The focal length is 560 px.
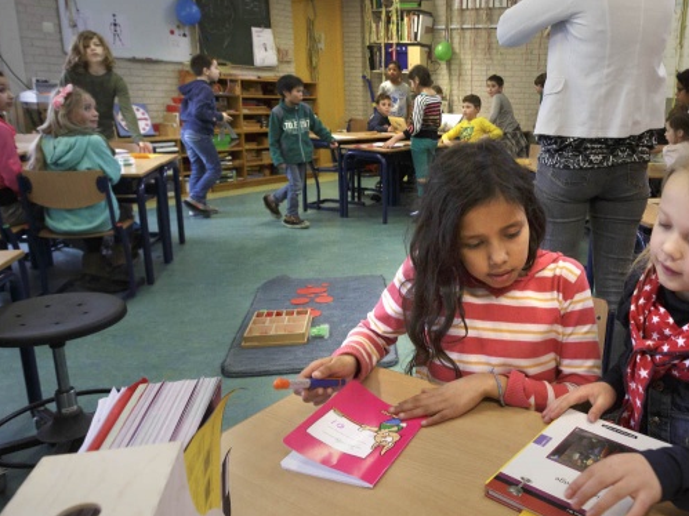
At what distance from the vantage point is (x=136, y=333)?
304cm

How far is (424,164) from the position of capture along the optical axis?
5.21 metres

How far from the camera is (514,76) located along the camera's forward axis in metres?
7.62

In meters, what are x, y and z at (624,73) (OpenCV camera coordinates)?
(0.86, -0.57, 1.60)

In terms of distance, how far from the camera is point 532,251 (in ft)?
3.80

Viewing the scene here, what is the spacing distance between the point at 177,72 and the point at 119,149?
281 cm

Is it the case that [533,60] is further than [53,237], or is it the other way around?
[533,60]

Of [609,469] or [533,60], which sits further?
[533,60]

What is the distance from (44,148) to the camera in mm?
3236

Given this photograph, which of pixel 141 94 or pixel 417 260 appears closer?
pixel 417 260

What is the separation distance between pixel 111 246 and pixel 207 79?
2.37 meters

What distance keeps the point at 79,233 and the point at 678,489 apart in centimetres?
322

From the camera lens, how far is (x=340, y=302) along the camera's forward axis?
11.1 ft

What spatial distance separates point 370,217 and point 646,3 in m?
4.12

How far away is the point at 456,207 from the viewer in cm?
107

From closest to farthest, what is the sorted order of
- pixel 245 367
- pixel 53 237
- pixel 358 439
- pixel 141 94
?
pixel 358 439
pixel 245 367
pixel 53 237
pixel 141 94

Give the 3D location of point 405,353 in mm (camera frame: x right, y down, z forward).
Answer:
(307, 468, 2750)

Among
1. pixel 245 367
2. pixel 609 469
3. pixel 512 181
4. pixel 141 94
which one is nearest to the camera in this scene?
pixel 609 469

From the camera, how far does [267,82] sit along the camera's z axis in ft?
25.0

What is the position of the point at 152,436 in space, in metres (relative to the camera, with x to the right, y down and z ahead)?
(-0.18, 0.17, 0.57)

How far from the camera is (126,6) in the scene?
19.8ft

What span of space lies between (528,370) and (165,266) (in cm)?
343

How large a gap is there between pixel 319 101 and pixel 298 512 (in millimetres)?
8557
